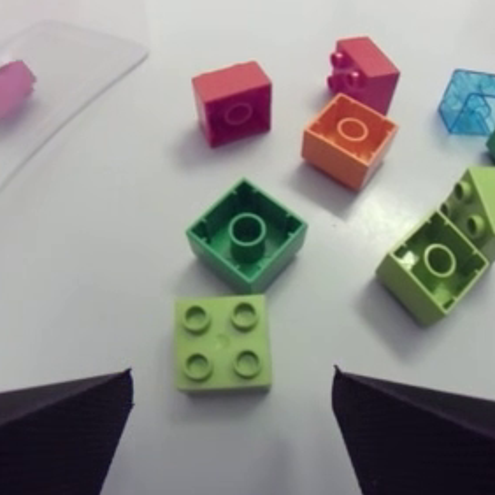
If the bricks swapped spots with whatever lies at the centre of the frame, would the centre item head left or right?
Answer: Left
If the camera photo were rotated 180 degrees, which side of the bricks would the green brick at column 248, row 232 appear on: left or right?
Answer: Left
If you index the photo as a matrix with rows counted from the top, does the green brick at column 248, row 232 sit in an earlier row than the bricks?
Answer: No
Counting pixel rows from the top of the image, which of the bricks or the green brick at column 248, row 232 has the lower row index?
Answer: The bricks
